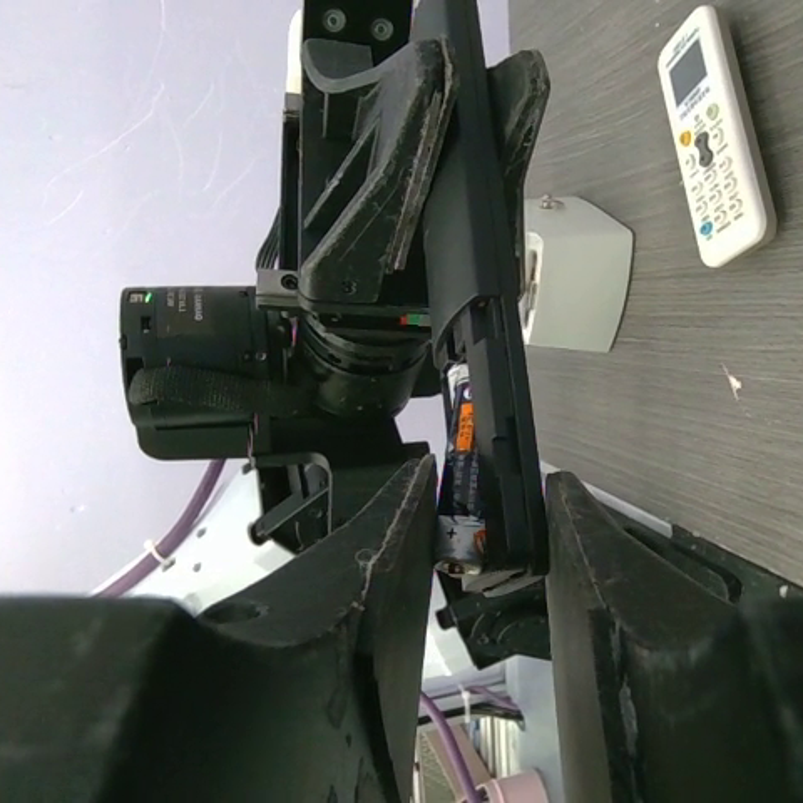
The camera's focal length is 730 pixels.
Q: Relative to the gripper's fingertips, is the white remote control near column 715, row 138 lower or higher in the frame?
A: The white remote control near column 715, row 138 is higher in the frame.
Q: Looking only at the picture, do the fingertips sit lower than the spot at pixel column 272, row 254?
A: Yes.
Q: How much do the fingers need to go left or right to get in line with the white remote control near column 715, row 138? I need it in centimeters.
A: Should be 11.0 cm right.
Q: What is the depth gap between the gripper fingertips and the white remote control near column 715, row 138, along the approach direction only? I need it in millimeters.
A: About 257 mm along the axis.
